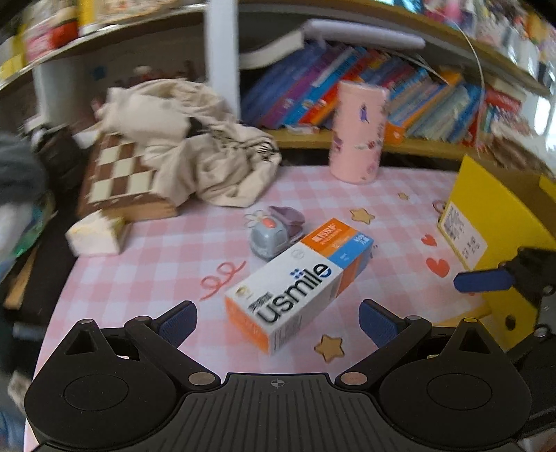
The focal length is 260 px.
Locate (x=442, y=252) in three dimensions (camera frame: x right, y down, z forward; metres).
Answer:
(0.211, 0.015, 0.288)

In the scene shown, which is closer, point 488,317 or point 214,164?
point 488,317

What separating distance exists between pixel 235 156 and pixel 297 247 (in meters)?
0.172

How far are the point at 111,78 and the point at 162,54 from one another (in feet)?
0.529

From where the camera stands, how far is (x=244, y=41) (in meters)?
0.497

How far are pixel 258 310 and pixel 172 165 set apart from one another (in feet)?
0.630

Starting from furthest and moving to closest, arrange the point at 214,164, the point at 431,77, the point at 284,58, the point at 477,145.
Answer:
the point at 477,145 → the point at 431,77 → the point at 284,58 → the point at 214,164

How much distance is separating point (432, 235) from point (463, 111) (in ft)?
1.451

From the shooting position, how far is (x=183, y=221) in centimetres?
32.3

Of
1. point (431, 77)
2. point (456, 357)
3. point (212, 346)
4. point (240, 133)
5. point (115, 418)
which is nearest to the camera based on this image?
point (115, 418)

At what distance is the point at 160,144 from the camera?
292 mm

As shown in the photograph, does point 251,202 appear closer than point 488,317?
No

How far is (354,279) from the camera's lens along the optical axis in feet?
0.841

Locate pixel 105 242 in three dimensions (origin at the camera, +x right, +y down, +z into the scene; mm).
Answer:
(-208, 2, 262)

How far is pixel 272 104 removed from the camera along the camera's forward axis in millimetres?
449

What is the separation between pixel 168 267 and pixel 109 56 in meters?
0.649

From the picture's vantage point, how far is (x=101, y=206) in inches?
10.92

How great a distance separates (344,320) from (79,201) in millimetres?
376

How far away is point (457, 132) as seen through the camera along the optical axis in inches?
20.50

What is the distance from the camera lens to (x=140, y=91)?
0.948ft

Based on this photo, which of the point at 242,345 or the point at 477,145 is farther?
the point at 477,145

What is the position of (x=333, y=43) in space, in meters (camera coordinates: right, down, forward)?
(0.102, -0.371, 0.379)

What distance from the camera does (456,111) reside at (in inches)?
18.68
